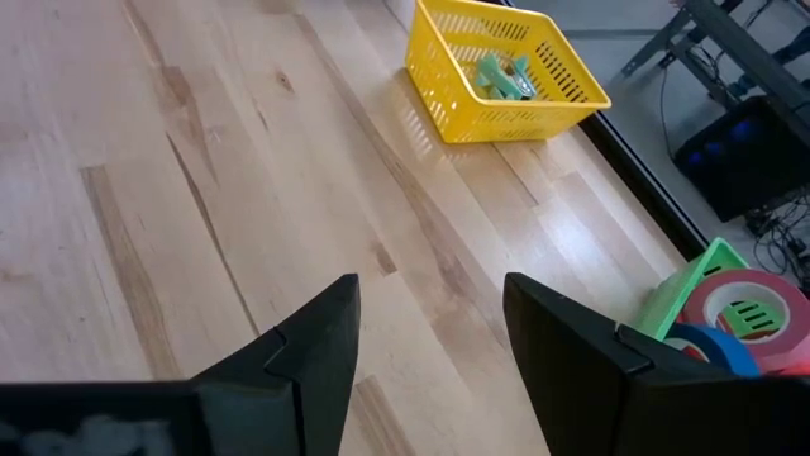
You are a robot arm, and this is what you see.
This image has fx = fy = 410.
Looking down the gripper's axis, the fingertips are behind the red tape roll near <780, 350> by 0.103 meters.
Only counting the approach direction, the yellow basket near <462, 31> is forward of the fingertip plane by 0.287 meters.
The lateral shift required before the jaws line up with the yellow basket near <462, 31> is 0.040 meters right.
The horizontal and vertical correction to target the red tape roll near <780, 350> is 0.211 meters right and 0.096 meters down.
In the tool frame, the yellow basket near <462, 31>'s up/down displacement from the approach line is 0.088 meters up.
